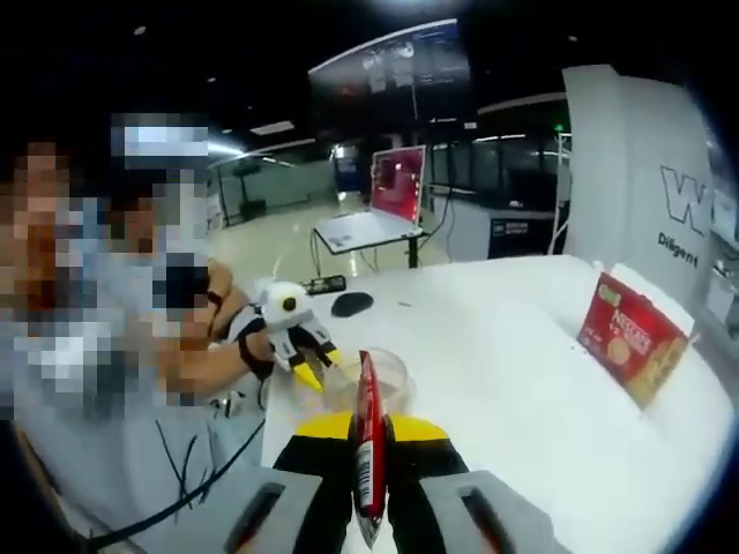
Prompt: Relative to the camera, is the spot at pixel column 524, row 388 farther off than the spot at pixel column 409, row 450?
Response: yes

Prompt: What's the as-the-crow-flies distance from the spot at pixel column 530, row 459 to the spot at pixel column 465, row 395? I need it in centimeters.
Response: about 14.5 cm

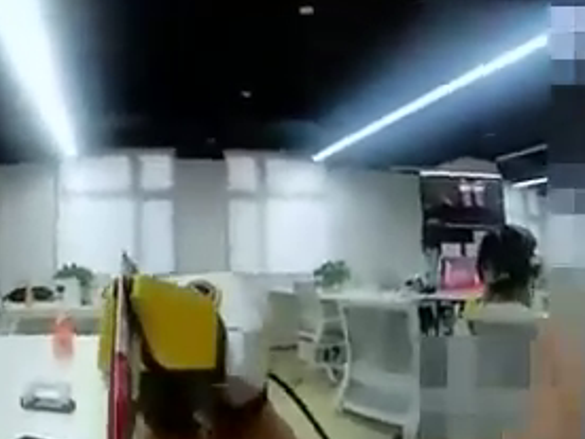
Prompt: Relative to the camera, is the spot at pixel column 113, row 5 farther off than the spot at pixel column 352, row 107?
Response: no

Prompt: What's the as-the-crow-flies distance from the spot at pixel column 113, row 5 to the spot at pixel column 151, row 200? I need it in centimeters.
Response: about 326.0 cm

